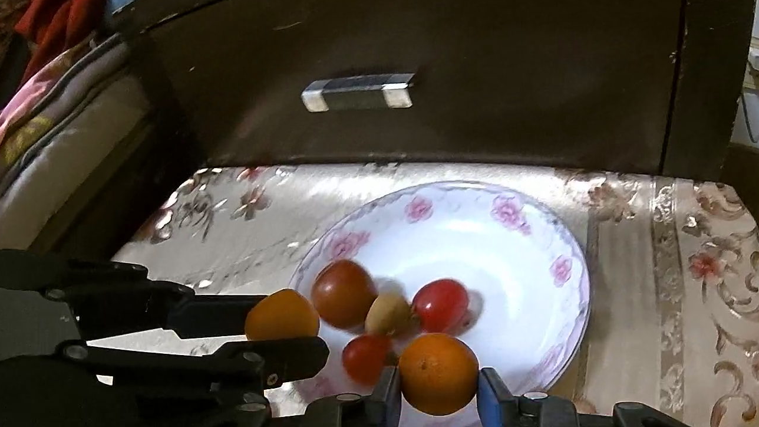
Question: For an arm entering from the left edge of the camera's view, which of the small orange at <283, 315> or the orange fruit at <437, 365> is first in line?
Answer: The small orange.

Question: Which side of the dark tomato at <441, 304> is the small orange at <283, 315> not on, right or left?
Answer: Right.

